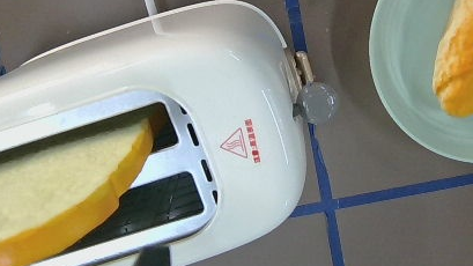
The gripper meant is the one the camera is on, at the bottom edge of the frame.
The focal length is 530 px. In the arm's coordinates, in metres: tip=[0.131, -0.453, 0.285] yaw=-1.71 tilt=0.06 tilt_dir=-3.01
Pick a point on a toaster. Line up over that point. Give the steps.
Toaster: at (230, 85)
Going straight down, the gripper lands at: (309, 122)
Offset right in the image ≈ -0.041 m
Offset up in the image ≈ 0.029 m
Image right, in the arm's axes = (cos(yaw), sin(yaw)) = (cos(-1.71), sin(-1.71)) = (-0.139, -0.990)
Image up, in the arm's axes = (-sin(yaw), cos(yaw)) = (0.990, -0.139)
Move = offset right * image right + offset up * image up = -0.041 * (-0.139, -0.990) + 0.029 * (0.990, -0.139) = (0.034, 0.037) m
Target = tip + move = (0.131, -0.453) + (0.034, 0.037) = (0.165, -0.416) m
Length of the move = sqrt(0.034^2 + 0.037^2) = 0.050 m
Lined up before the move (within 0.02 m)? 0.050 >= 0.02, so no
